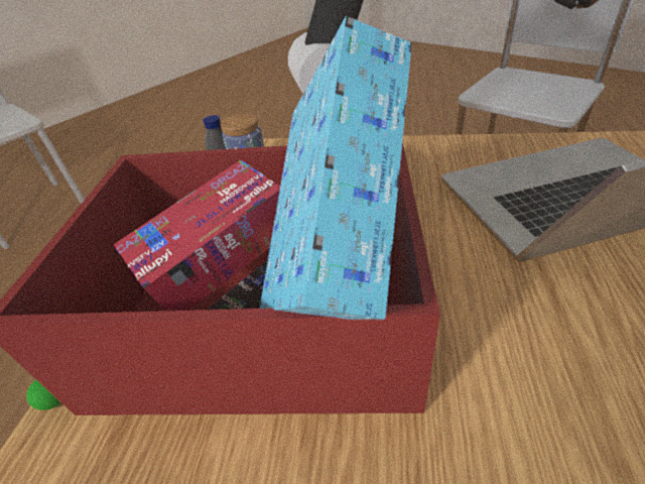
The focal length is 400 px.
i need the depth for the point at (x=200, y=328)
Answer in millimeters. 346 millimeters.
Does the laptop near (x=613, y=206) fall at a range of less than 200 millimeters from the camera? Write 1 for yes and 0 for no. 0
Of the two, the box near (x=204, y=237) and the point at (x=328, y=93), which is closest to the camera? The point at (x=328, y=93).
